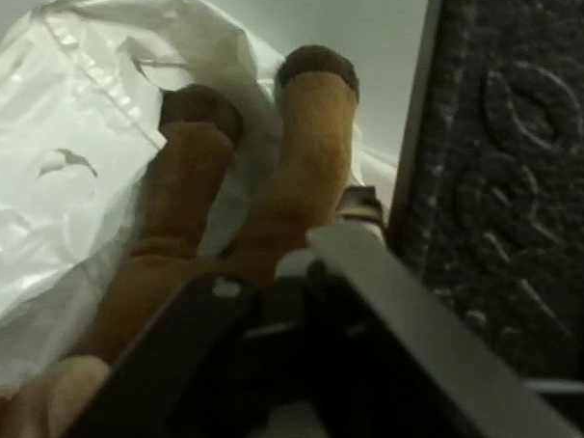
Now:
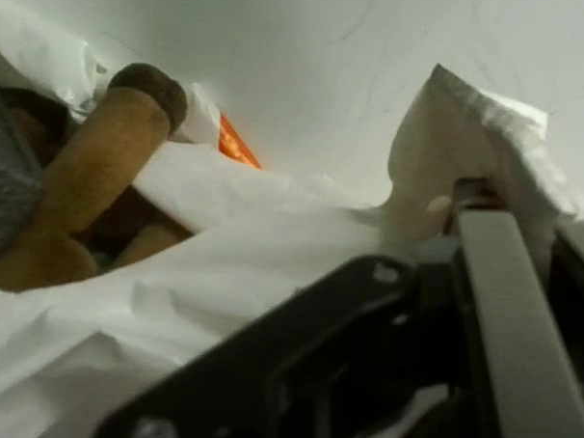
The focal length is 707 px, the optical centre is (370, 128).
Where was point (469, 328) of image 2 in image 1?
on the gripper
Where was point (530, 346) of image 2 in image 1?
on the gripper
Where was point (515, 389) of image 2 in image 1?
on the gripper
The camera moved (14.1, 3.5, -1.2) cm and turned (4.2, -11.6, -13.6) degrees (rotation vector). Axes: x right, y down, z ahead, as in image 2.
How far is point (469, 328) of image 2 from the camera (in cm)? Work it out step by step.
Match in image 1: it moves with the camera, so can't triangulate
Estimated depth ≈ 9.8 cm
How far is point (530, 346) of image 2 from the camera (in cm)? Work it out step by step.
Match in image 1: it moves with the camera, so can't triangulate
Estimated depth ≈ 9.3 cm
